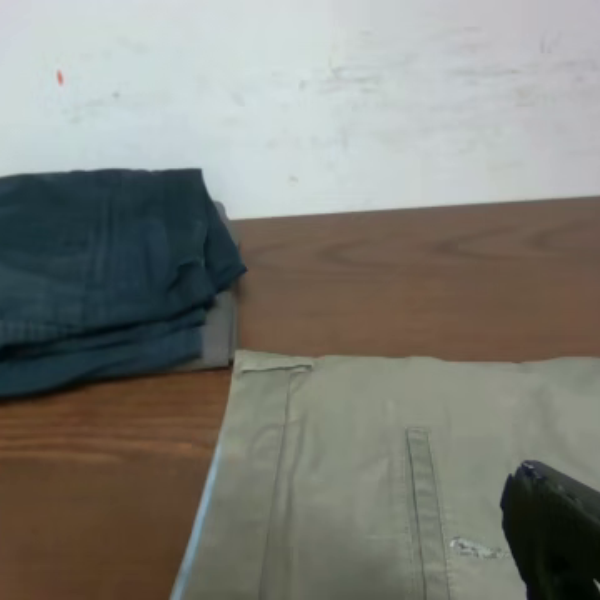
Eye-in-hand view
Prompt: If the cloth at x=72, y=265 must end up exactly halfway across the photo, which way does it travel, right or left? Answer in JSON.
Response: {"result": "right"}

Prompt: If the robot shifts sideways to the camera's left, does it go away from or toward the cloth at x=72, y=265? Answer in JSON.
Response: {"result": "toward"}

